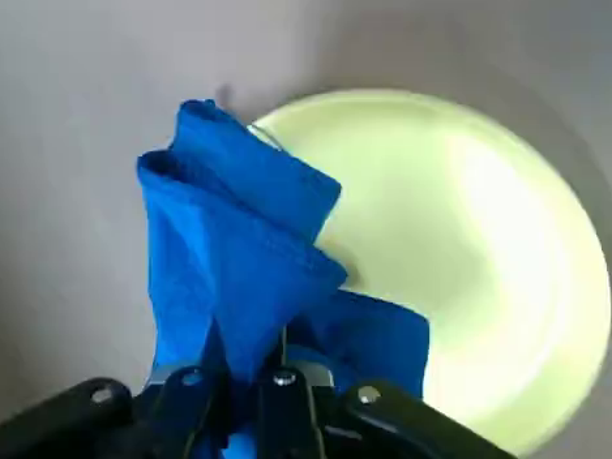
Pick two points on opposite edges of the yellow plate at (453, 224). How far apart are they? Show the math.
True size: about 15.9 cm
Edge pixels: (356, 90), (576, 407)
Apparent size = sqrt((576 - 356)^2 + (407 - 90)^2) = 386 px
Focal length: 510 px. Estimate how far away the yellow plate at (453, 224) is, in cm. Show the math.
Distance = focal length * true size / apparent size = 510 * 15.9 / 386 = 21.0 cm
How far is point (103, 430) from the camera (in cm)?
9.6
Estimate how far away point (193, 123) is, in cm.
14.7
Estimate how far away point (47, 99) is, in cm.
25.0
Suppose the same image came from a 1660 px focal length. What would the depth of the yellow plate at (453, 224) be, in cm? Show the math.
Distance = focal length * true size / apparent size = 1660 * 15.9 / 386 = 68.4 cm
